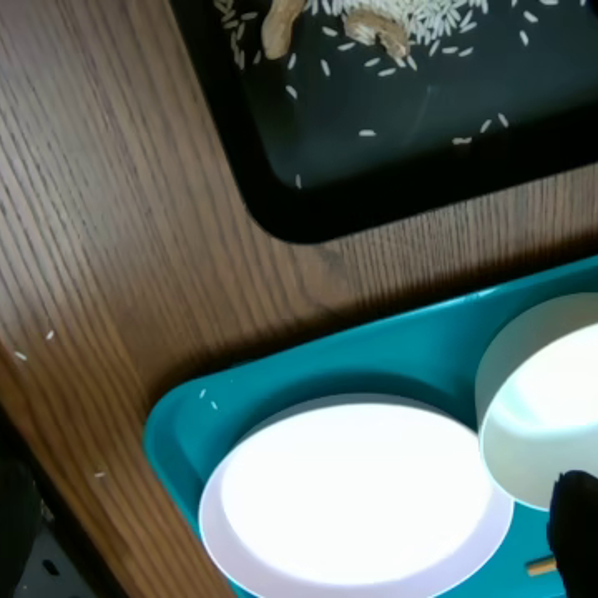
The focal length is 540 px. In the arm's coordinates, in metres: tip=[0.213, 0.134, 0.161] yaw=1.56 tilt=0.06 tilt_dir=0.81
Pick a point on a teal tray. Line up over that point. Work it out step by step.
Teal tray: pixel (406, 356)
Where the gripper would land: (280, 218)
Error right in the image: about 0.068 m
Error up in the image: about -0.088 m
Image right, in the arm's axes = (cos(yaw), sin(yaw)) = (cos(1.56), sin(1.56)) = (0.011, 1.000)
Image up, in the arm's axes = (-sin(yaw), cos(yaw)) = (-1.000, 0.011)
Move = error right * image right + error up * image up = 0.068 * (0.011, 1.000) + (-0.088) * (-1.000, 0.011) = (0.089, 0.067) m
New position = tip + move = (0.213, 0.134) + (0.089, 0.067) = (0.302, 0.201) m
Length of the move = sqrt(0.089^2 + 0.067^2) = 0.111 m
Lined up to begin with (within 0.02 m)? 0.111 >= 0.02, so no
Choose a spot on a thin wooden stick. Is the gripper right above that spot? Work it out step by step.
Thin wooden stick: pixel (535, 570)
Where the gripper would land: (280, 218)
Error right in the image: about 0.180 m
Error up in the image: about -0.267 m
Image right, in the arm's axes = (cos(yaw), sin(yaw)) = (cos(1.56), sin(1.56)) = (0.011, 1.000)
Image up, in the arm's axes = (-sin(yaw), cos(yaw)) = (-1.000, 0.011)
Move = error right * image right + error up * image up = 0.180 * (0.011, 1.000) + (-0.267) * (-1.000, 0.011) = (0.269, 0.177) m
New position = tip + move = (0.213, 0.134) + (0.269, 0.177) = (0.482, 0.311) m
Length of the move = sqrt(0.269^2 + 0.177^2) = 0.322 m
Lined up (within 0.02 m)? 0.322 >= 0.02, so no
